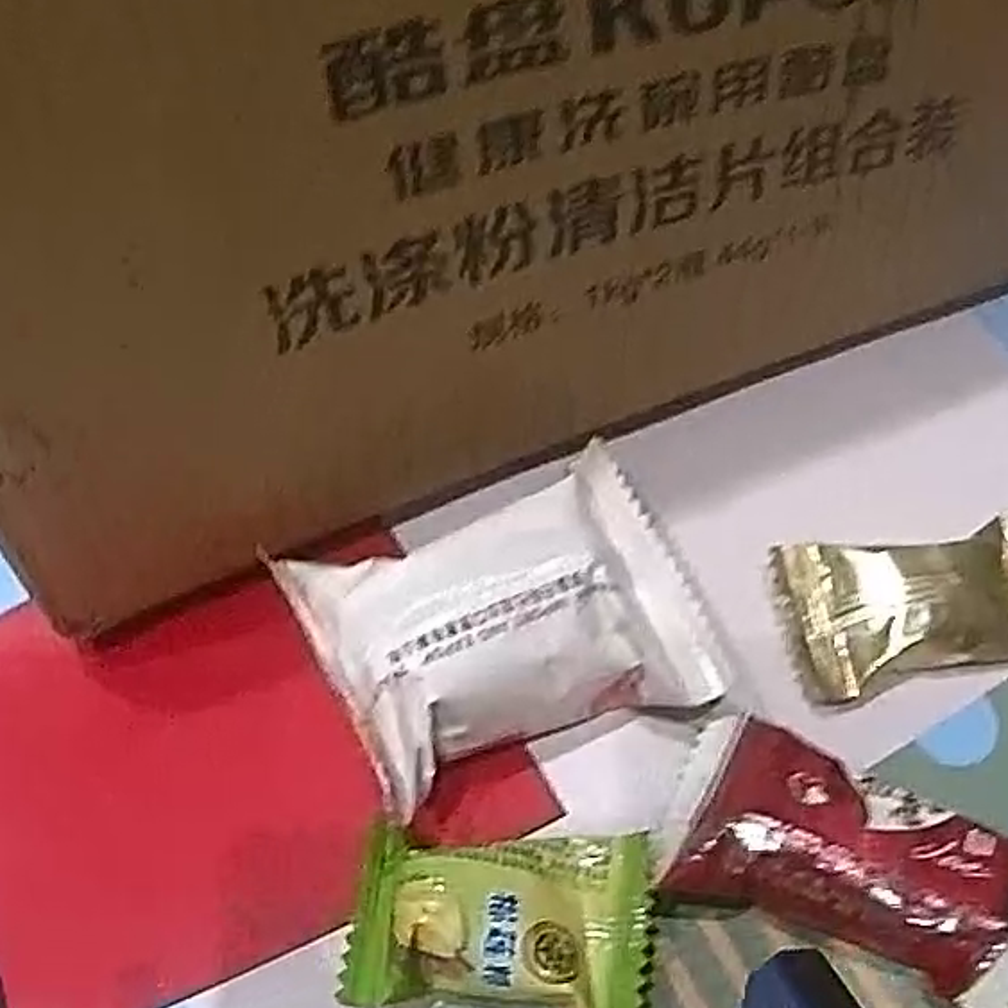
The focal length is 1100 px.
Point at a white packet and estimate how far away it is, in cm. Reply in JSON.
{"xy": [561, 611], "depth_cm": 16.3}
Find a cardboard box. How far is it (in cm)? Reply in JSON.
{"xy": [312, 70], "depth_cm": 12.3}
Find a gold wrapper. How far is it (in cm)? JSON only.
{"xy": [869, 611], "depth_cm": 17.5}
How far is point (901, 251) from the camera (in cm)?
18.9
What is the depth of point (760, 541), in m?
0.193
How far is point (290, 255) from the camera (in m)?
0.145
